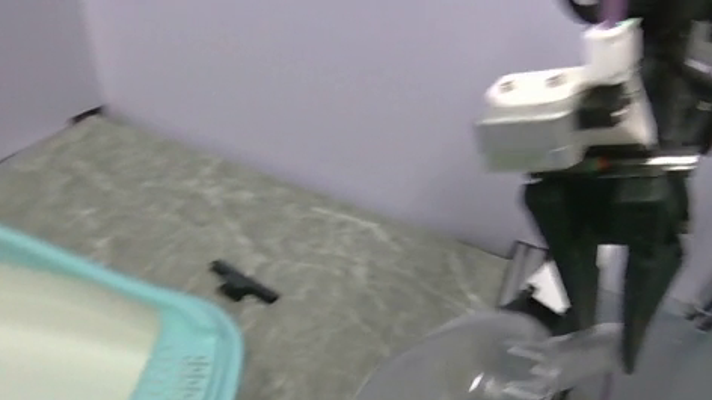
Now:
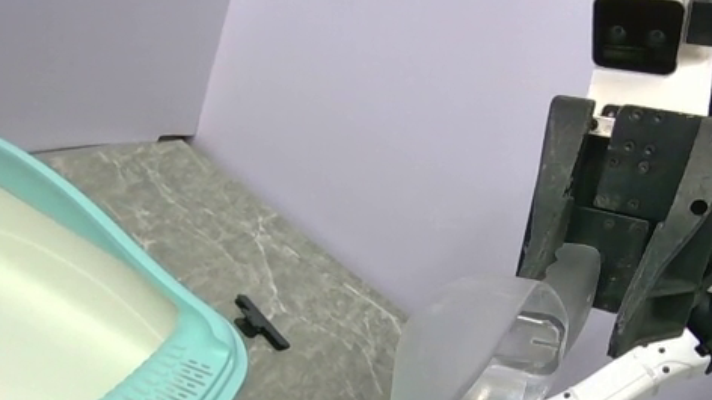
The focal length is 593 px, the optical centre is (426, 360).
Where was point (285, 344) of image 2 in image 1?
[275, 295]
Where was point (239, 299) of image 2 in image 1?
[214, 266]
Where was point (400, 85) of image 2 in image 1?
out of view
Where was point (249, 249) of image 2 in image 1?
[205, 209]
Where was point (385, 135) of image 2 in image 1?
[293, 33]
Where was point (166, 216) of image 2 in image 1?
[110, 206]
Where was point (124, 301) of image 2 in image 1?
[102, 315]
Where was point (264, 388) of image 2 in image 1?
[270, 347]
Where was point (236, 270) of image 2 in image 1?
[200, 237]
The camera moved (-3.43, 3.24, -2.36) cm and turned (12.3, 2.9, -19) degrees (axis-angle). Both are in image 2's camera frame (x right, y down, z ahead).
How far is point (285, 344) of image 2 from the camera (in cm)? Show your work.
Match in image 1: (275, 295)
Lens distortion: small
Corrected for the turn = (275, 295) rotated by (-12.3, -2.9, 19) degrees = (253, 370)
Parallax in x = 253 - 285 = -32 px
Pixels from centre = 253 - 426 = -173 px
Depth = (focal length · move right - pixels from centre · move ahead) / parallax = (593 · (-3.43) - (-173) · (-2.36)) / (-32) = (-2033.99 - 408.28) / (-32) = -2442.27 / (-32) = 76.3 cm
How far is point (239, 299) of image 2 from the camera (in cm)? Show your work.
Match in image 1: (214, 266)
Lens distortion: small
Corrected for the turn = (214, 266) rotated by (-12.3, -2.9, 19) degrees = (207, 323)
Parallax in x = 207 - 239 = -32 px
Pixels from centre = 207 - 426 = -219 px
Depth = (focal length · move right - pixels from centre · move ahead) / parallax = (593 · (-3.43) - (-219) · (-2.36)) / (-32) = (-2033.99 - 516.84) / (-32) = -2550.83 / (-32) = 79.7 cm
